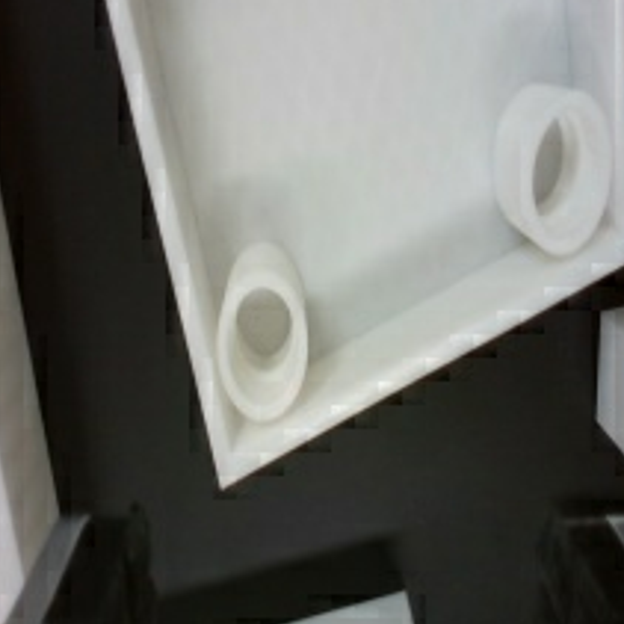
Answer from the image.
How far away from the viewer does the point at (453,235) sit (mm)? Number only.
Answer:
195
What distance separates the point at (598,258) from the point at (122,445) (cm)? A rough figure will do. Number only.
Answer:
19
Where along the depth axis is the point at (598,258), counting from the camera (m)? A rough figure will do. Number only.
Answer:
0.17
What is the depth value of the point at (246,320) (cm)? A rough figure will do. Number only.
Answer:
19
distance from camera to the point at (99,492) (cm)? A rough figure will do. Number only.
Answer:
20
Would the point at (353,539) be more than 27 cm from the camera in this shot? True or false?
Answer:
false
